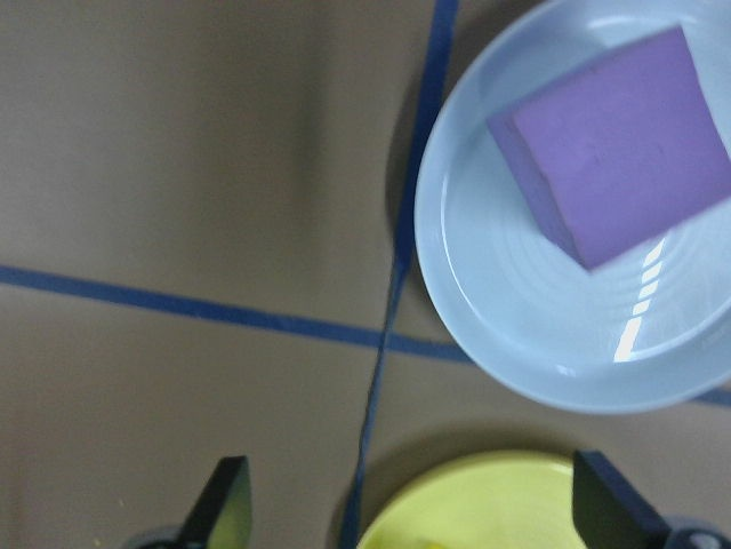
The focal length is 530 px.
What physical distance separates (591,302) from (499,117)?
10.1 centimetres

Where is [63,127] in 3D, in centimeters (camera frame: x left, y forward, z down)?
(14.4, 24.8, -6.9)

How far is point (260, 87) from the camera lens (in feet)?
0.79

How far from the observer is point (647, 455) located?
28.8cm

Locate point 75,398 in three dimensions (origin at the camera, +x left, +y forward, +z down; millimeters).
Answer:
(162, 289, 68)

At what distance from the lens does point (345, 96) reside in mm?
240

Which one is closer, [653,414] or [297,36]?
[297,36]

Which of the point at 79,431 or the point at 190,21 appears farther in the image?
the point at 79,431

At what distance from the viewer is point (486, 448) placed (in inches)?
11.40

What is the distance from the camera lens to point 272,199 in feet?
0.83

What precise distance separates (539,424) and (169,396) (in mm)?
201

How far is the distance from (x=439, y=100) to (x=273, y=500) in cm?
23.5

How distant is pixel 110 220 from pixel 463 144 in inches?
6.86

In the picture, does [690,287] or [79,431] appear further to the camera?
[79,431]

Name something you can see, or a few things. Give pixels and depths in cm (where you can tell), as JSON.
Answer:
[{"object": "purple block", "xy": [617, 142]}, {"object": "pale plate", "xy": [514, 365], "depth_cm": 26.0}]

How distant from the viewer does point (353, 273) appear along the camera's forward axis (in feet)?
0.87

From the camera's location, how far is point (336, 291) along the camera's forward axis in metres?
0.27

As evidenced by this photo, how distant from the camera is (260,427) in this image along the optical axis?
0.29m
